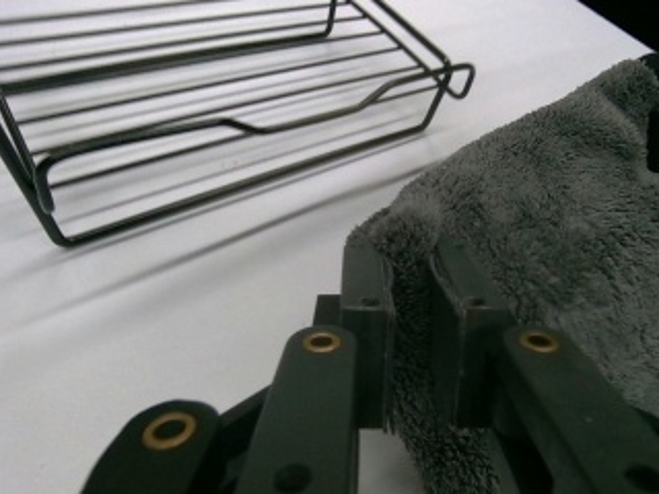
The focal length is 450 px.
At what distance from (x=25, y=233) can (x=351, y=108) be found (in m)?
0.174

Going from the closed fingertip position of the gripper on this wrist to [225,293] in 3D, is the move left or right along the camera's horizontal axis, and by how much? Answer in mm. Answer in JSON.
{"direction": "left", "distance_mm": 58}

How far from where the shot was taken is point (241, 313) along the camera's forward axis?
0.177 meters

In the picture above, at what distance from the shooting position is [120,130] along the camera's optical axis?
0.224 meters

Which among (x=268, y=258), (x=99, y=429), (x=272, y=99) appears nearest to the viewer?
(x=99, y=429)

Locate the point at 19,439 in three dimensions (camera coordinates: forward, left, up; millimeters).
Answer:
(141, 94, -58)

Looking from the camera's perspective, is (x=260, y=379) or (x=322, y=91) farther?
(x=322, y=91)

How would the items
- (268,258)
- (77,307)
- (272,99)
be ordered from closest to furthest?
(77,307) → (268,258) → (272,99)

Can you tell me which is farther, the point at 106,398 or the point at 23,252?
the point at 23,252

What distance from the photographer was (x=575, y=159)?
15.0 cm

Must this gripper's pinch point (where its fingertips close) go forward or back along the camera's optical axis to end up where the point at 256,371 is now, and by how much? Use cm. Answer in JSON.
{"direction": "forward", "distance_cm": 5.2}

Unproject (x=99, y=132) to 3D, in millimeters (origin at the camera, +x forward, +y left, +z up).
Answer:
(223, 110, 55)

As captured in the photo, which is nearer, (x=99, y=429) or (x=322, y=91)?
(x=99, y=429)

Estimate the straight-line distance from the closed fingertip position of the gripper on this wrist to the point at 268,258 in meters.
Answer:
0.093

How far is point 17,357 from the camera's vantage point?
0.155m

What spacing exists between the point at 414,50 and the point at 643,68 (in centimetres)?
20.3

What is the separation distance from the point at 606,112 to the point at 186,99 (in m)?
0.203

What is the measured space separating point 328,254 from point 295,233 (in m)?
0.018

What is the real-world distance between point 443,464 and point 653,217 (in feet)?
0.419

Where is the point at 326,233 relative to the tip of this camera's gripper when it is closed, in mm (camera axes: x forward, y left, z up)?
(96, 18, 14)

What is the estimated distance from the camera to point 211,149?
0.750 feet

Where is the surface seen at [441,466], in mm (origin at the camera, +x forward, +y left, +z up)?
(97, -25, -49)

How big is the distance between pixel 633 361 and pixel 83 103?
272 millimetres

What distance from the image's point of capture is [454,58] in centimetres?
32.9

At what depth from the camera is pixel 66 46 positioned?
0.259m

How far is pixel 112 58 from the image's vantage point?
10.21 inches

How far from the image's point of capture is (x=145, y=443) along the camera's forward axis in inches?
2.21
